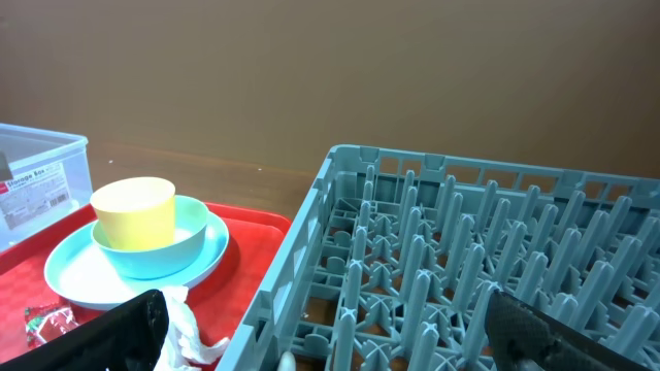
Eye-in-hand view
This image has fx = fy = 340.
If the gripper sweeps from the far left of the camera view to the far right, does it pass the red wrapper before or after passing its current position?
=> before
Stitching this image onto the right end of a panorama, would the red wrapper sit nearer the stitch line than the far edge?
=> yes
Would a gripper starting at the left edge of the image have more or less risk of hitting the small light blue bowl at <147, 264> than one at the right edge?
=> more
